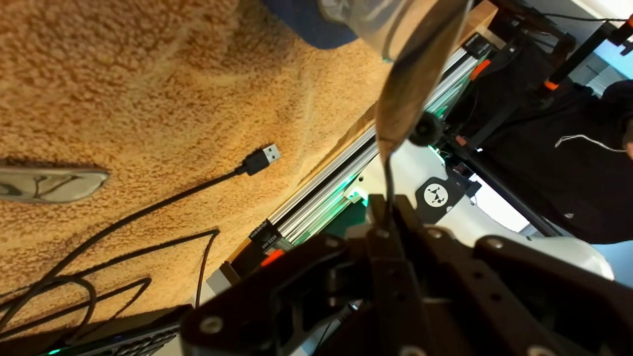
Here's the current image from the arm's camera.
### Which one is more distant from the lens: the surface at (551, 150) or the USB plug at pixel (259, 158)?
the surface at (551, 150)

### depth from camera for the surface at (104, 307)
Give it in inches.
approx. 11.5 inches

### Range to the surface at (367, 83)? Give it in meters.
approx. 0.329 meters

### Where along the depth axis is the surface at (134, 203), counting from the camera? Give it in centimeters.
approx. 20.5 centimeters

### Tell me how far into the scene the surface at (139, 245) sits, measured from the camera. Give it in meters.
approx. 0.238 meters

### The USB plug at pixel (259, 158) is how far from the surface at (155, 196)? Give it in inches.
approx. 3.2 inches

